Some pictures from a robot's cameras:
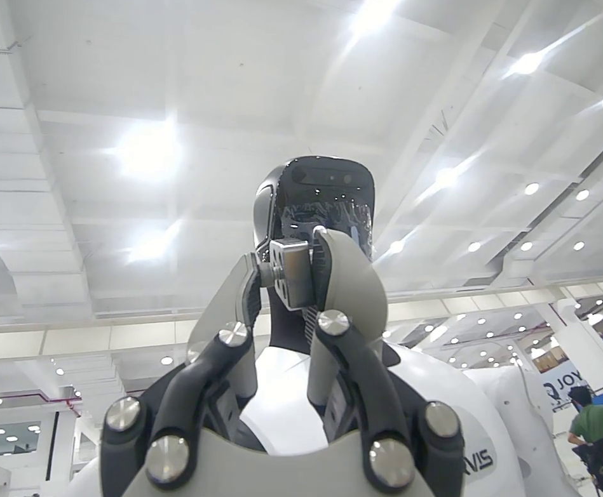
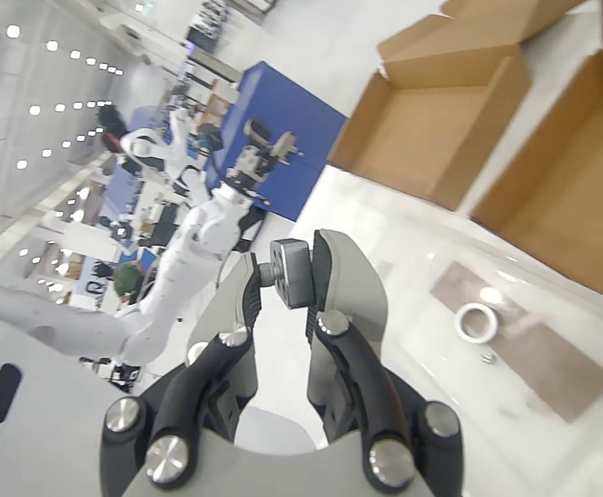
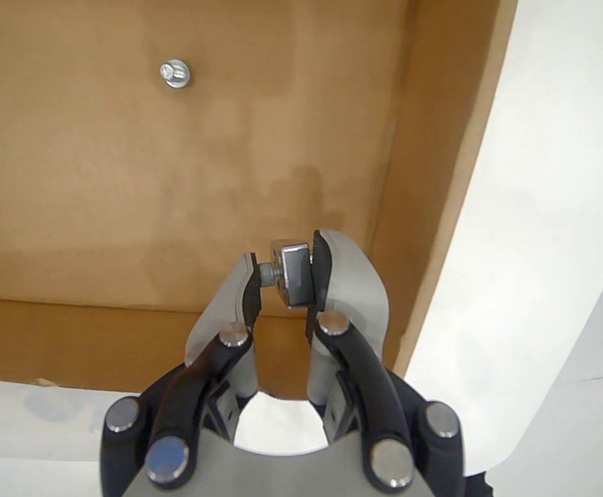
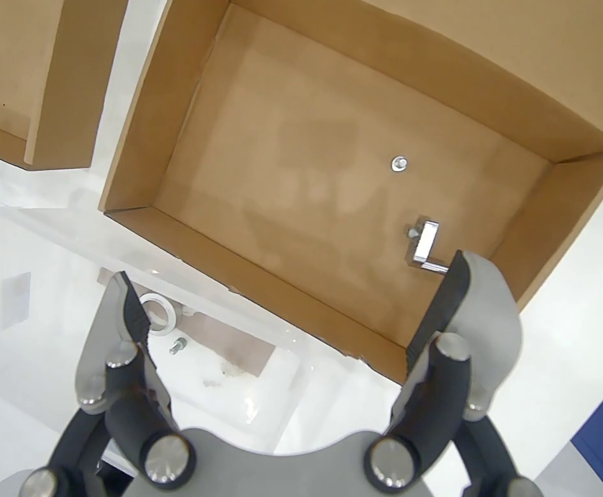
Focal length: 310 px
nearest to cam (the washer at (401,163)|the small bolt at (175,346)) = washer
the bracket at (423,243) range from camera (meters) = 0.26
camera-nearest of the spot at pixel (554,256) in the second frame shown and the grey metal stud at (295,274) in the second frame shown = grey metal stud at (295,274) in the second frame shown
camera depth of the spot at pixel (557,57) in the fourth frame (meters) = 0.19
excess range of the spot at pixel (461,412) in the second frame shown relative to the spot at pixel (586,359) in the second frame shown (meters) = 0.07
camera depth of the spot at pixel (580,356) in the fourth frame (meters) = 0.29
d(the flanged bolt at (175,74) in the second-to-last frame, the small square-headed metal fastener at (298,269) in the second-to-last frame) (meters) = 0.10
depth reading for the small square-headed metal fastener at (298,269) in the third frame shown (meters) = 0.12
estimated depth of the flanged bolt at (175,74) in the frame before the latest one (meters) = 0.13
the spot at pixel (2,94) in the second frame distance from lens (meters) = 3.82
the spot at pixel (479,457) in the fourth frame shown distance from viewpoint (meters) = 0.08
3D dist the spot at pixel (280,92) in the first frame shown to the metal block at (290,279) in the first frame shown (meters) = 3.43
